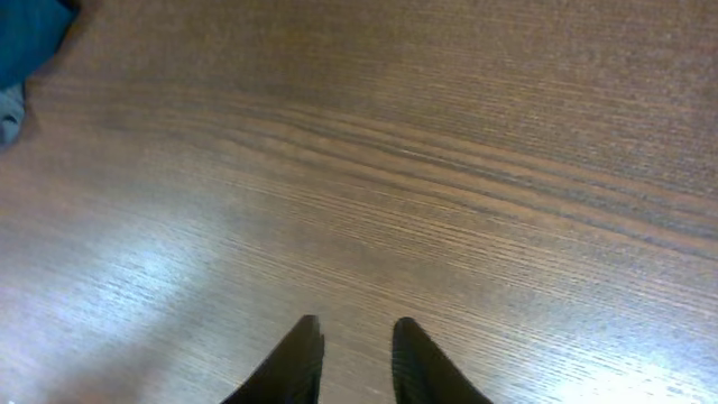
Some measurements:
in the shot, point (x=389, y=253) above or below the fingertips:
above
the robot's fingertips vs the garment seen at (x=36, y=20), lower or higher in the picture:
lower
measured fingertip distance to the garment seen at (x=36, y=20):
13.5 inches
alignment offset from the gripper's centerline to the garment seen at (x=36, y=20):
left: 9.5 inches, up: 3.2 inches
